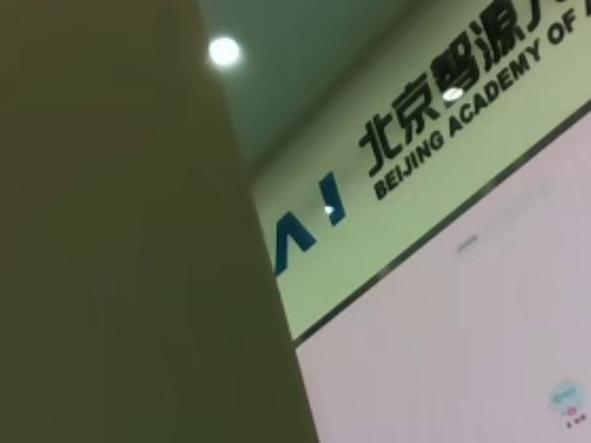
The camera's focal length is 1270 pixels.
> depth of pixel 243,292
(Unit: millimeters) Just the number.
621
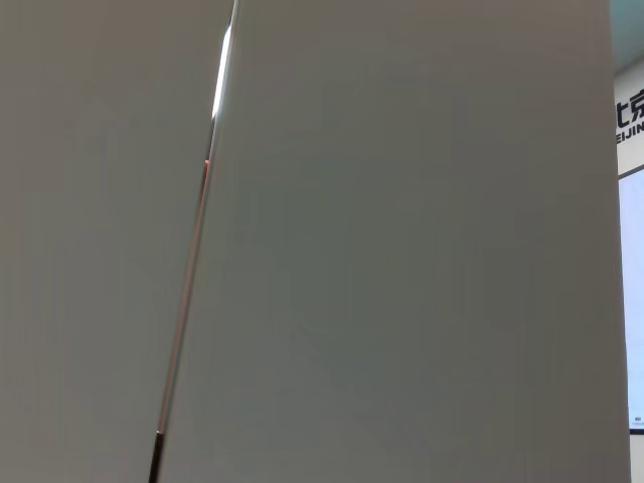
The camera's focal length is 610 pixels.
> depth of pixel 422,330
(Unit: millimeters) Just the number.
458
